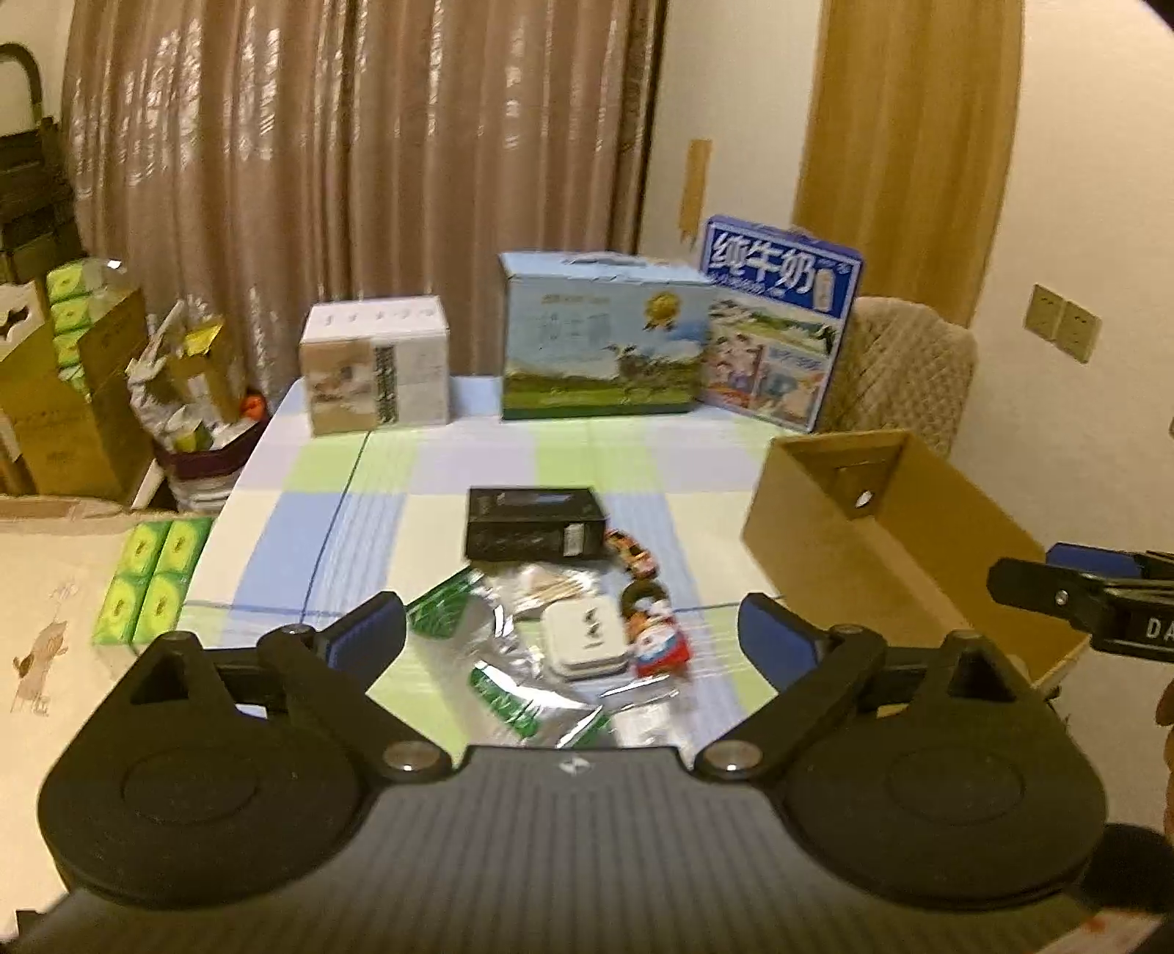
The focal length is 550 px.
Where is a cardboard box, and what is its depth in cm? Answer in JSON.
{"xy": [605, 332], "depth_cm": 68.2}
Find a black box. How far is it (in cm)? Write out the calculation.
Pixel: (511, 521)
Edge pixels: (467, 524), (606, 523)
Apparent size = √((606 − 467)² + (524 − 523)²) = 139 px
Actual size ≈ 12.3 cm
Depth = focal length × actual size / apparent size = 550 × 12.3 / 139 = 48.7 cm
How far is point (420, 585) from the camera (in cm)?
47.9
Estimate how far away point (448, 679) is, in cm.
39.8
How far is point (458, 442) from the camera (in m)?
0.675
